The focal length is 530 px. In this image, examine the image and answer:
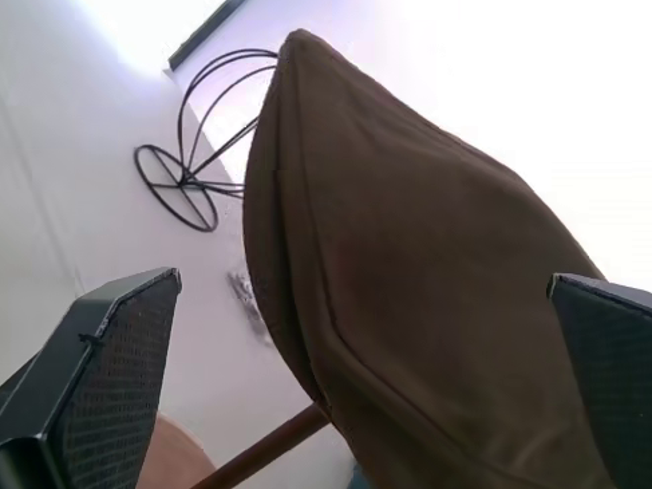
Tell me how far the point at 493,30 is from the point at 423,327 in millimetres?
752

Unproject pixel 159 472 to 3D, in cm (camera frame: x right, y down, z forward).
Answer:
(-9.2, 12.7, 28.4)

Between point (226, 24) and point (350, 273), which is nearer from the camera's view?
point (350, 273)

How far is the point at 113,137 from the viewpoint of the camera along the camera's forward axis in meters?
0.534

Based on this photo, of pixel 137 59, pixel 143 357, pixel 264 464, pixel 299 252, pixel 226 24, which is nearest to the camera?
pixel 143 357

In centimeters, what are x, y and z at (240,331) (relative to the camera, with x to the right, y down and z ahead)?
(-8.1, 8.3, 49.9)

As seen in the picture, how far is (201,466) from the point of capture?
31.4cm

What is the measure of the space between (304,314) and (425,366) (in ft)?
0.106

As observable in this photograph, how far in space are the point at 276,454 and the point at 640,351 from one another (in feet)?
0.645

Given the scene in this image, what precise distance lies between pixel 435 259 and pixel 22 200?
1.029 ft

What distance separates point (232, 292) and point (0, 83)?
11.00 inches

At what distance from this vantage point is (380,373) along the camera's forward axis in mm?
128

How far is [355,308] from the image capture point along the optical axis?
0.132m

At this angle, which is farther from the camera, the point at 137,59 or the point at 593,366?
the point at 137,59

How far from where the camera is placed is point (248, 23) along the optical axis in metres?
0.987

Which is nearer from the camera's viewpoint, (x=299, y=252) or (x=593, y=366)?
(x=593, y=366)

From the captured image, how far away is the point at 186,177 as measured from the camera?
60.4 cm

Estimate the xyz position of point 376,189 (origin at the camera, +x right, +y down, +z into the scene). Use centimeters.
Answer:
(1.3, -1.4, 14.1)

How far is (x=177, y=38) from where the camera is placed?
1.119 metres

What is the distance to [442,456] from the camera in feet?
0.413

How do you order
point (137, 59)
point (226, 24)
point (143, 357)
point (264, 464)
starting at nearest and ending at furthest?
1. point (143, 357)
2. point (264, 464)
3. point (137, 59)
4. point (226, 24)

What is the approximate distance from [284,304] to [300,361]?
0.048 feet

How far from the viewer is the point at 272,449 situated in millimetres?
243
